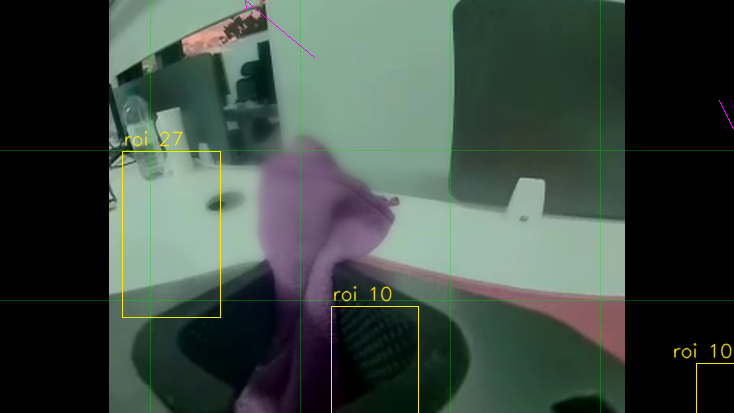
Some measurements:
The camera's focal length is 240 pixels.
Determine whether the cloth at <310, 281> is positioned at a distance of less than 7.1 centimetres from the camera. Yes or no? No.
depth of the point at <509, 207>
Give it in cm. 28.9
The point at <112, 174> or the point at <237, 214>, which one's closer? point at <237, 214>
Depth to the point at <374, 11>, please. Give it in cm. 41.9
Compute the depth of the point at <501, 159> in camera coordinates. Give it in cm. 26.5
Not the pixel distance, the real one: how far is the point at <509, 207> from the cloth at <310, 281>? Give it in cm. 27.0
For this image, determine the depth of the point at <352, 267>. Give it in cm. 10.7
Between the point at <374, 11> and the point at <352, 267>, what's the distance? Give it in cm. 54.7
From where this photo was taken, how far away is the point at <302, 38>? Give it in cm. 49.8
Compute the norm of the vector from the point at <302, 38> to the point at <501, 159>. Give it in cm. 54.6
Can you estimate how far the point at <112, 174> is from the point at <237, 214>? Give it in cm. 50.2
